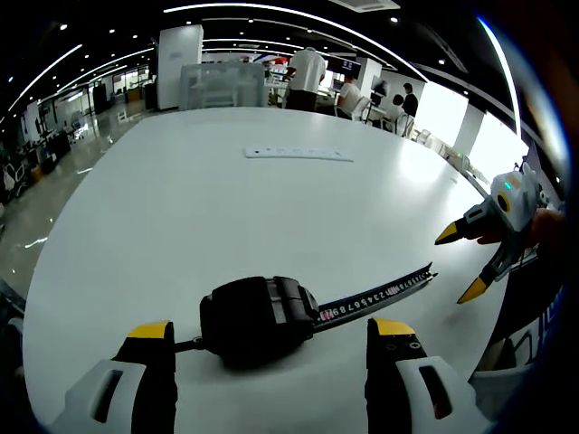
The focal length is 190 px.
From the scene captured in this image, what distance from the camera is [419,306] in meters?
0.20

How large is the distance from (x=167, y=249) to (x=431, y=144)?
565.6 cm

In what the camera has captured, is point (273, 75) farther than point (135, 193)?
Yes

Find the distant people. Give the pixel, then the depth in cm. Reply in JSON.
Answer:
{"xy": [308, 68], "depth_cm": 219.0}

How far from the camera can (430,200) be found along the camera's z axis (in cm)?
42.5

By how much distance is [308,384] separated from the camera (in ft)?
0.43

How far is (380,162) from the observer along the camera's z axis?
0.53 meters

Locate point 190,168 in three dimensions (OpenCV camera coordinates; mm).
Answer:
(-174, -119, 340)

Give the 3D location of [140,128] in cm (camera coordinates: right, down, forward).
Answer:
(-52.8, -38.4, 52.3)

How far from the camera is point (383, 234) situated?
11.21 inches

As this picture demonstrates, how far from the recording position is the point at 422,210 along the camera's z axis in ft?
1.22

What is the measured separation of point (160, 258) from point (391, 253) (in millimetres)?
320

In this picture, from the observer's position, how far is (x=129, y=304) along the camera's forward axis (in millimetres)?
151

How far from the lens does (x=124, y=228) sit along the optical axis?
216 millimetres

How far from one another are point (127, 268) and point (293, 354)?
211 millimetres

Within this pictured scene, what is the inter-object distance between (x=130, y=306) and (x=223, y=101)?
3.252 feet

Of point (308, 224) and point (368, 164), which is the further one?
point (368, 164)

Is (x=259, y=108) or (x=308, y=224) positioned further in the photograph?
(x=259, y=108)
